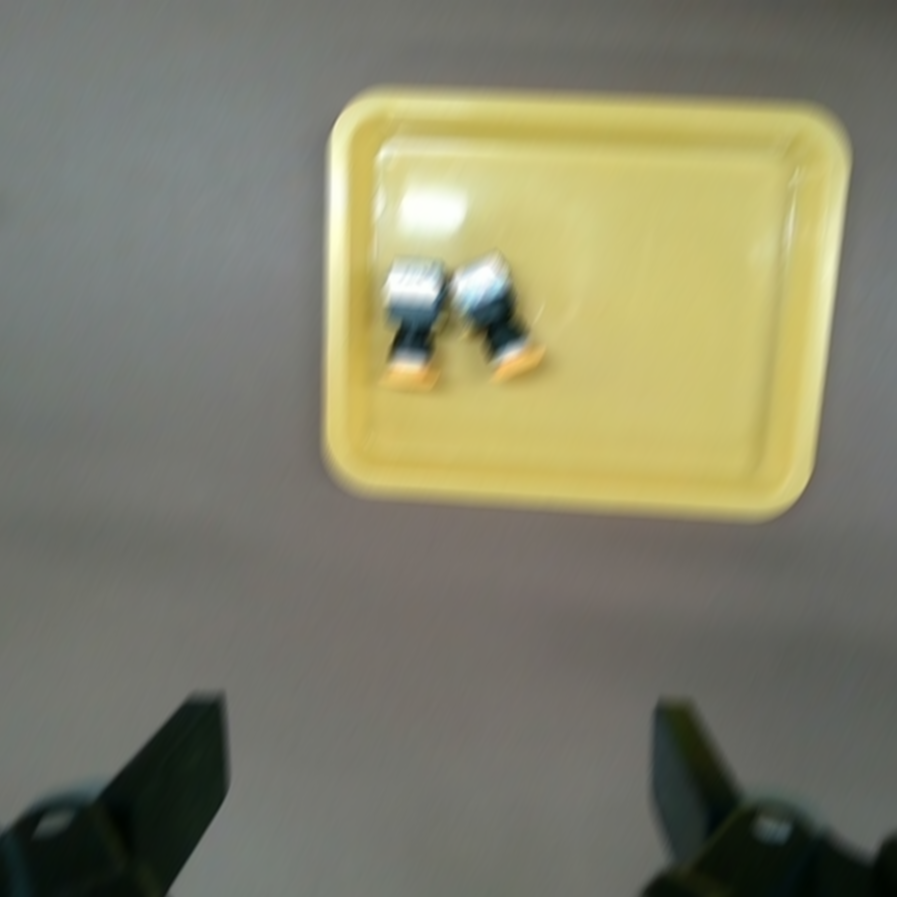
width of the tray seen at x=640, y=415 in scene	0.34 m
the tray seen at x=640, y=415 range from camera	0.52 m
